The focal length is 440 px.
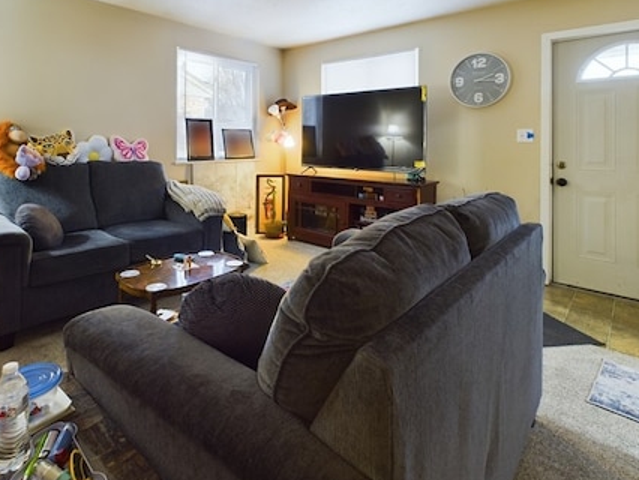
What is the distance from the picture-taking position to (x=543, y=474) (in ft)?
5.64

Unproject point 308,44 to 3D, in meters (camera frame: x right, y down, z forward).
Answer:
(-0.16, -2.35, 5.25)

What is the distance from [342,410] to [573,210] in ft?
12.3

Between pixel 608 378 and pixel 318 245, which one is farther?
pixel 318 245

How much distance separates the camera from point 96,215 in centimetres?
333

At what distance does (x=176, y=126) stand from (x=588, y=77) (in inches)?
142

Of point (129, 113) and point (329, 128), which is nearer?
point (129, 113)

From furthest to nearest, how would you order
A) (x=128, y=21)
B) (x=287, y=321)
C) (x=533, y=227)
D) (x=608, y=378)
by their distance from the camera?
(x=128, y=21) > (x=608, y=378) > (x=533, y=227) > (x=287, y=321)

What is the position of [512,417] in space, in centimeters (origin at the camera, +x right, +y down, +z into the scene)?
(58, 54, 146)

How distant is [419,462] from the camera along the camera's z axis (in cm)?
78

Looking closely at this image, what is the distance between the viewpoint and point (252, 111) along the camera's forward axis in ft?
17.4

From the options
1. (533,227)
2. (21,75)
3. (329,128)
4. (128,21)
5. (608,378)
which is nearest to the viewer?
(533,227)

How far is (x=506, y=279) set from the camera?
4.24 feet

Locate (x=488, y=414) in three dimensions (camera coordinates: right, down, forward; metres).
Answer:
(0.41, 0.43, 1.18)

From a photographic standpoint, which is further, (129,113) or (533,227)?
(129,113)

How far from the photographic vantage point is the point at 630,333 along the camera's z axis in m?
3.07

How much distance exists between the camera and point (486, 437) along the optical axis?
3.88 feet

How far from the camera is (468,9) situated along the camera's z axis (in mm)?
4102

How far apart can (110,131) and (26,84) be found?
0.77 meters

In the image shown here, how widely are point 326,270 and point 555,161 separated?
146 inches

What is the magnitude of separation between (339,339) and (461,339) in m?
0.31

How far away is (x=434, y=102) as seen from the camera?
14.6ft

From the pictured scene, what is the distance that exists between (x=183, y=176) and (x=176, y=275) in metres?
2.29
